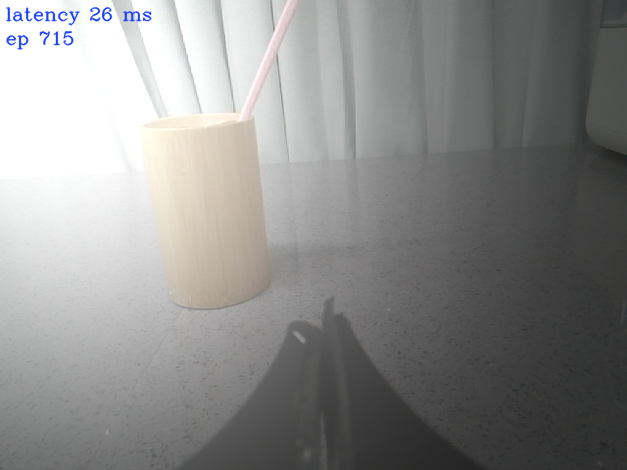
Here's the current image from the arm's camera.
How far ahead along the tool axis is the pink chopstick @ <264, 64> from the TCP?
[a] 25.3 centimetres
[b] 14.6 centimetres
a

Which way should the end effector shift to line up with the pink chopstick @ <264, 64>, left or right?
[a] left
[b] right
a

